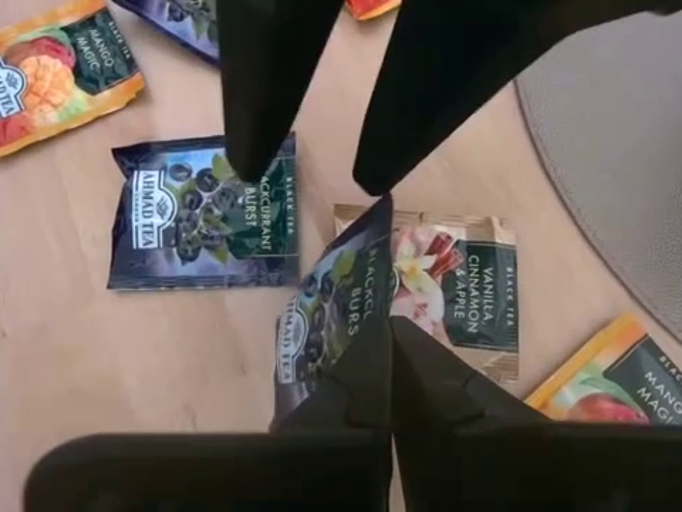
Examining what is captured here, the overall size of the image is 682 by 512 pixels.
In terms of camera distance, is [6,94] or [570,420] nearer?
[570,420]

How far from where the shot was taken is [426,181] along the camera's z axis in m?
0.200

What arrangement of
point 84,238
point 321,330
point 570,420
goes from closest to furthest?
point 321,330
point 570,420
point 84,238

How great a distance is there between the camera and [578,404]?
6.62 inches

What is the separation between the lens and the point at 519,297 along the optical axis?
0.603 feet

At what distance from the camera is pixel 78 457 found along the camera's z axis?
0.113ft

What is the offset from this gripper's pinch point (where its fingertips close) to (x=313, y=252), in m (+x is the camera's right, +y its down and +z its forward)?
(-0.022, -0.021, 0.080)

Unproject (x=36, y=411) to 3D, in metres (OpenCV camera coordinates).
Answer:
(-0.114, 0.059, 0.172)

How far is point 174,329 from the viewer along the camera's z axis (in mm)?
181

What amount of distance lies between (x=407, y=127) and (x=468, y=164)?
0.322 ft

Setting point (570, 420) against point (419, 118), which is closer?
point (419, 118)

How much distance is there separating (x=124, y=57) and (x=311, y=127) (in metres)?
0.096

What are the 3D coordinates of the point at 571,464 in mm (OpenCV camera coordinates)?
(18, 16, 35)

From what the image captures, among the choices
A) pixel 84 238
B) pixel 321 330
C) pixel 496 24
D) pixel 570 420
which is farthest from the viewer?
pixel 84 238

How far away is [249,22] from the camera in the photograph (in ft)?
0.258

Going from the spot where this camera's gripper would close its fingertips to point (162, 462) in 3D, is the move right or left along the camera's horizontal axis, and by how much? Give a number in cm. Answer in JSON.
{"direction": "left", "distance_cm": 2.5}

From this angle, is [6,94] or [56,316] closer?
[56,316]

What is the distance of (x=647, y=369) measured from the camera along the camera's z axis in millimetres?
173

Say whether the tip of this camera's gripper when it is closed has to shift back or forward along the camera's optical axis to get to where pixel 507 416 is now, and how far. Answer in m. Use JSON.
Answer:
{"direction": "back", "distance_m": 0.048}

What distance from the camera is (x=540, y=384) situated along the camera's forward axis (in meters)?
0.173

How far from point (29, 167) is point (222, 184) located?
8.9 cm

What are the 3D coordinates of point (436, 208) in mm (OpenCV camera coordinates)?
(41, -20, 195)

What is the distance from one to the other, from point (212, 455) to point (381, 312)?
0.280ft

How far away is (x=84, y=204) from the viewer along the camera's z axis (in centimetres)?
19.6

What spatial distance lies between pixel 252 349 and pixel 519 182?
132mm

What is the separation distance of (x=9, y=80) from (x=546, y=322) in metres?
0.257

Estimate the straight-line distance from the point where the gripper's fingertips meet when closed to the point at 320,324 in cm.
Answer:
4.0
